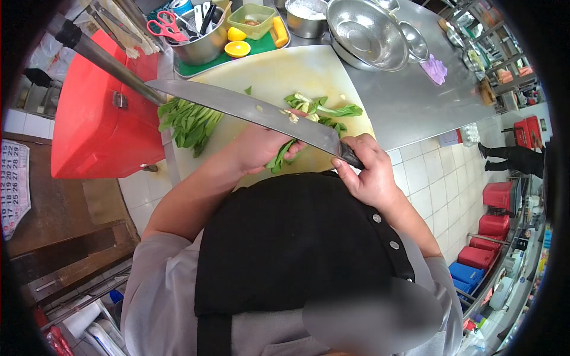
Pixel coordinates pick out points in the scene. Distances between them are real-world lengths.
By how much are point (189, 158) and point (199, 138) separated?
5.8cm

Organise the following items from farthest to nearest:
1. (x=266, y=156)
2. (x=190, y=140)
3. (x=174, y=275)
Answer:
(x=190, y=140), (x=266, y=156), (x=174, y=275)

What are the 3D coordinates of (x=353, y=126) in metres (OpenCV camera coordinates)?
(0.179, -0.134, 0.396)

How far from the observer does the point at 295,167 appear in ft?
1.278

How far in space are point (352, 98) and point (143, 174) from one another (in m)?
1.454

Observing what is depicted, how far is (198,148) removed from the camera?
1.244 feet

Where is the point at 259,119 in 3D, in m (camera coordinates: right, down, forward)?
(-0.021, -0.073, 0.204)

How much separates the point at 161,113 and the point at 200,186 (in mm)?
275

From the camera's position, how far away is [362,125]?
1.327 feet

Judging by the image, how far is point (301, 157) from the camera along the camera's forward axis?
1.288 feet

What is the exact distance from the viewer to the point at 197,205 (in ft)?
0.852

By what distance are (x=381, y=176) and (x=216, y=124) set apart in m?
0.343

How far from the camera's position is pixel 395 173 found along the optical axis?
1.282 m

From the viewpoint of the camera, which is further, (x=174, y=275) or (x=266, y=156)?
(x=266, y=156)

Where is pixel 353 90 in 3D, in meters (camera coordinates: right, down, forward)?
(0.197, -0.240, 0.406)

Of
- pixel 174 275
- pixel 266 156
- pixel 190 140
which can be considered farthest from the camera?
pixel 190 140

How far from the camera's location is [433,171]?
1278mm

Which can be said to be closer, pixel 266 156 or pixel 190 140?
pixel 266 156

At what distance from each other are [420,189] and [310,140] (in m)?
1.618

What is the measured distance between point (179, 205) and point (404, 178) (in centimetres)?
158.5

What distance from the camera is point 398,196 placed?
0.873 ft

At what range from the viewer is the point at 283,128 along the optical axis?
0.693 ft
